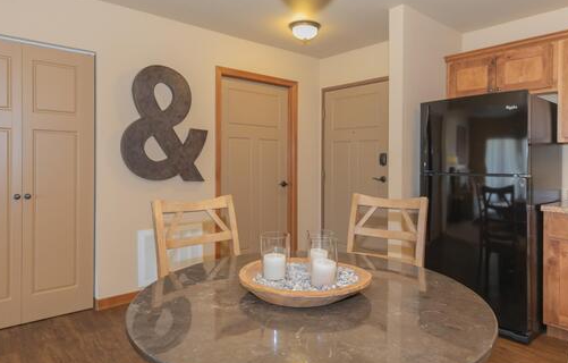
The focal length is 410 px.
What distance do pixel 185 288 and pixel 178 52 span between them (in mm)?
2698

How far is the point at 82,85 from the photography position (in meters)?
3.06

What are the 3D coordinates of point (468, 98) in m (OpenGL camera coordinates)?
(1.26, 0.57, -2.74)

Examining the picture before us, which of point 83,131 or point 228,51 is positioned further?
point 228,51

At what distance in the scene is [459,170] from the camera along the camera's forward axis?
2.79 meters

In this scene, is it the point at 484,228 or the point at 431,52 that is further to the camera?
the point at 431,52

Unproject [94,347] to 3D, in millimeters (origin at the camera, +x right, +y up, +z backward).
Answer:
(-1155, -1015, -2561)

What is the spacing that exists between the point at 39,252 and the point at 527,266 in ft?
10.8

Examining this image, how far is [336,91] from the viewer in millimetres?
4491

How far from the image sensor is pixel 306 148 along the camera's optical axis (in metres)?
4.56

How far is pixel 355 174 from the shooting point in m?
4.29

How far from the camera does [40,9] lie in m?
2.87

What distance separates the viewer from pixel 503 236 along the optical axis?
8.52ft

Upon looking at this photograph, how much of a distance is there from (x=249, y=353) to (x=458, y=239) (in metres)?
2.33

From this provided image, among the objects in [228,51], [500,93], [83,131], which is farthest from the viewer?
[228,51]

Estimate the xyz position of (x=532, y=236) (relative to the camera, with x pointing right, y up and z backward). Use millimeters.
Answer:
(1608, -356, -2590)

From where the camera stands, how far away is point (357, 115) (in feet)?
14.0

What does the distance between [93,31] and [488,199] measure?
306 cm

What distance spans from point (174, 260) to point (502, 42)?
331 centimetres

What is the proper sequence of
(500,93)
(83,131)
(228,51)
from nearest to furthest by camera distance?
(500,93) → (83,131) → (228,51)

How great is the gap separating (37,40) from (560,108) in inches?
143

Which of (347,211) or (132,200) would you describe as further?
(347,211)

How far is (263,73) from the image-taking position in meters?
4.13
